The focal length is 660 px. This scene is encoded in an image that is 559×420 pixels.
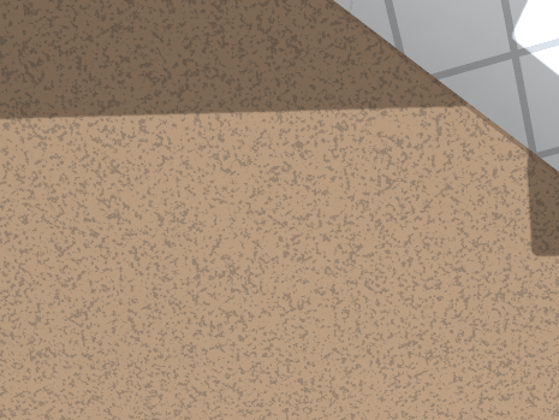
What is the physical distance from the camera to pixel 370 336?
0.127 m

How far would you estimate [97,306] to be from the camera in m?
0.127

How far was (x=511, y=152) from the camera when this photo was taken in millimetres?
114

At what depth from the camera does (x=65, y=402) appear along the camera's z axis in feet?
0.441

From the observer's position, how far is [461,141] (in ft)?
0.374

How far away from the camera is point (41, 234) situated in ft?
0.403

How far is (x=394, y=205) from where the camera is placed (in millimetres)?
118

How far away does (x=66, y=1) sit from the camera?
0.109 metres

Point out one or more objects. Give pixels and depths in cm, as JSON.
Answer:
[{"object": "box", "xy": [210, 240], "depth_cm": 12.2}]
